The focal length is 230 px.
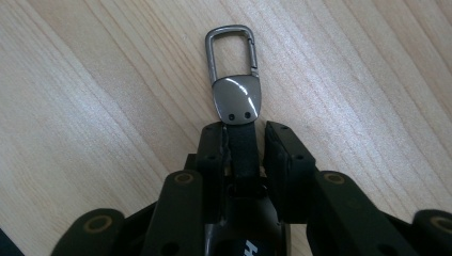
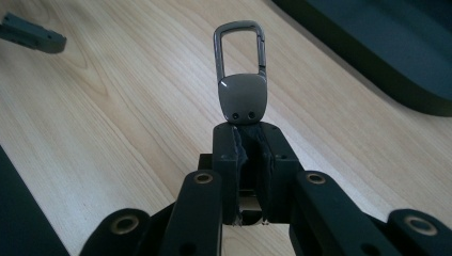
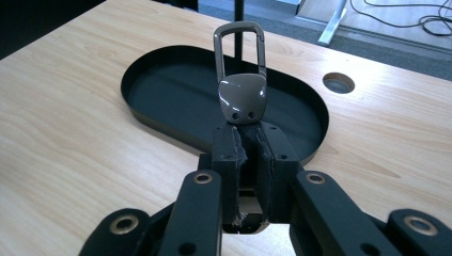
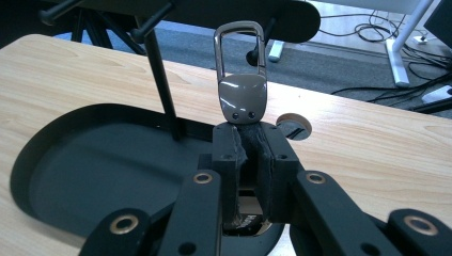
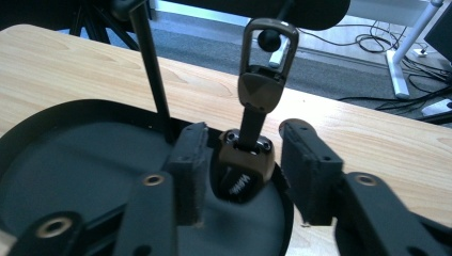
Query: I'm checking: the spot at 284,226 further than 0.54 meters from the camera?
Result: no
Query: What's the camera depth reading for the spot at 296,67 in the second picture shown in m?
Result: 0.236 meters
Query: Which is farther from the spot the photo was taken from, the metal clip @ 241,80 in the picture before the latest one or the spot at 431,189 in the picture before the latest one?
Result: the spot at 431,189 in the picture before the latest one
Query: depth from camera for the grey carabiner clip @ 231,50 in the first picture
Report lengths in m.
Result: 0.105 meters
